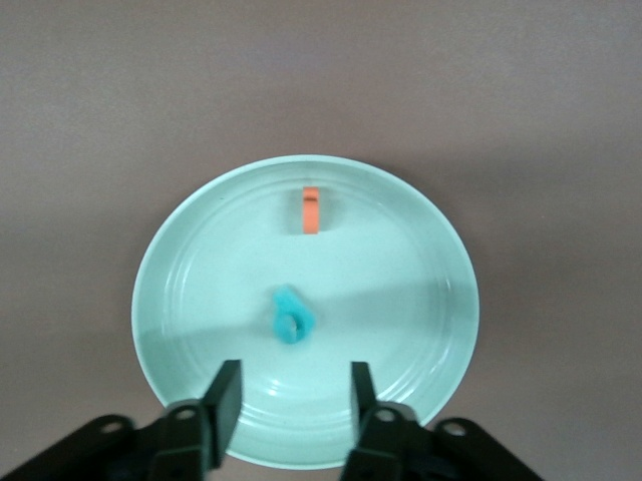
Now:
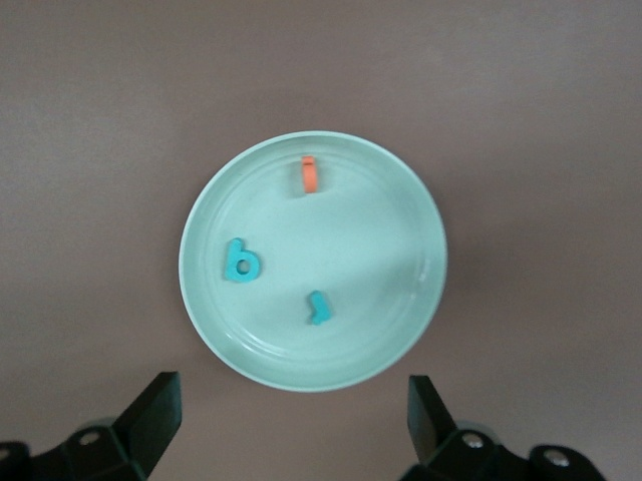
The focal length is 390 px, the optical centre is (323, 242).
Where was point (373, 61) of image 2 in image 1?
[418, 64]
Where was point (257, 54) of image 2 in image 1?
[261, 40]
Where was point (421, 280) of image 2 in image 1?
[441, 353]
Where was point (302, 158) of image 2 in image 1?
[304, 189]
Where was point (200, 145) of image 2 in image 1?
[177, 153]
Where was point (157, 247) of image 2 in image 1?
[116, 272]
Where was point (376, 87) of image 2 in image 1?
[417, 100]
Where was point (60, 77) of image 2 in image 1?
out of view
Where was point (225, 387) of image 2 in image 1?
hidden
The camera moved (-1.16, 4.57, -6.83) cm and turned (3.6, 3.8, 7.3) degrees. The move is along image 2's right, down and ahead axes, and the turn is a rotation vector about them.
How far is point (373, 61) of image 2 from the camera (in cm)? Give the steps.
Same point in image 1: (418, 64)
Lens distortion: small
Corrected for the turn = (418, 64) rotated by (-3.6, -3.8, -7.3) degrees = (368, 86)
Parallax in y = 86 - 61 = 25 px
Pixels from centre = 86 - 242 = -156 px
Depth = (focal length × move down - pixels from centre × move ahead) / parallax = (390 × 4.57 - (-156) × (-6.83)) / 25 = (1782.3 - 1065.48) / 25 = 716.82 / 25 = 28.7 cm
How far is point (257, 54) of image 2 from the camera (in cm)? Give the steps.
Same point in image 1: (261, 40)
Lens distortion: small
Corrected for the turn = (261, 40) rotated by (-3.6, -3.8, -7.3) degrees = (213, 78)
Parallax in x = 213 - 257 = -44 px
Pixels from centre = 213 - 323 = -110 px
Depth = (focal length × move right - pixels from centre × move ahead) / parallax = (390 × (-1.16) - (-110) × (-6.83)) / (-44) = (-452.4 - 751.3) / (-44) = -1203.7 / (-44) = 27.4 cm
